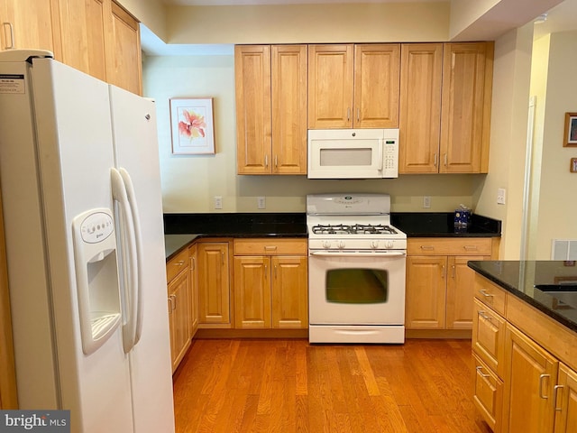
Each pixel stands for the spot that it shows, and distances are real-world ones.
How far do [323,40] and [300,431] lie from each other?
278 centimetres

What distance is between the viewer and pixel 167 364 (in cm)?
181

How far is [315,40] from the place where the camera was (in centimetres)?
313

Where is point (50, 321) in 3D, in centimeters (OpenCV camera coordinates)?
(-66, 29, 108)

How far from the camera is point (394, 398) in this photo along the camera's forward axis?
7.93 feet

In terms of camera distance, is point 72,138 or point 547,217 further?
point 547,217

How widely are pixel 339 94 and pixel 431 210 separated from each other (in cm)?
138

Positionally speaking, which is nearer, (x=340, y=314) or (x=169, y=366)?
(x=169, y=366)

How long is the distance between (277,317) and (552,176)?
286cm

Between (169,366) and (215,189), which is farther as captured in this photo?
(215,189)

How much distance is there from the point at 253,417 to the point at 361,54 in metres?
2.73

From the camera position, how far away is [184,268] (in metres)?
2.80

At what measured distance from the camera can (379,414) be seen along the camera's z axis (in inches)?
89.0

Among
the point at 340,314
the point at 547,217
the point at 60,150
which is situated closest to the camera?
the point at 60,150

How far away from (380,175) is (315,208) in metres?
0.66

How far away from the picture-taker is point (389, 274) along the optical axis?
3049 mm

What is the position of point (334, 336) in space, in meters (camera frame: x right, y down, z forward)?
(0.37, 0.96, 3.12)

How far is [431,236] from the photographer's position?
10.1 ft

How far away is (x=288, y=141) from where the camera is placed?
3.25 meters

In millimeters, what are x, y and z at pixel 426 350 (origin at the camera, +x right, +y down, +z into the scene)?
(1085, 1050, 3064)

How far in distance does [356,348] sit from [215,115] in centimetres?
233

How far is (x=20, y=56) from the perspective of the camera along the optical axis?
1.01 metres

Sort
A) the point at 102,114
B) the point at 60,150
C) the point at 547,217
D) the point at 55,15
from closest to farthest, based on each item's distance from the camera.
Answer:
the point at 60,150 < the point at 102,114 < the point at 55,15 < the point at 547,217
